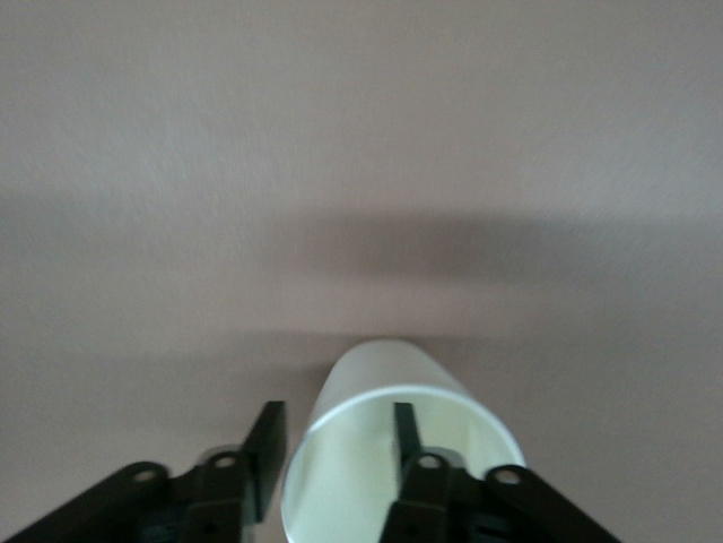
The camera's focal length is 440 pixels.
1. How much further along its pointing direction must the tool tip go to reach the level of the cup at (340, 491) in metres?
0.006 m
2. Compute the x-y correction (gripper frame, no approach) needed to point the gripper at the cup at (340, 491). I need it in metres.
0.001 m right and 0.023 m down
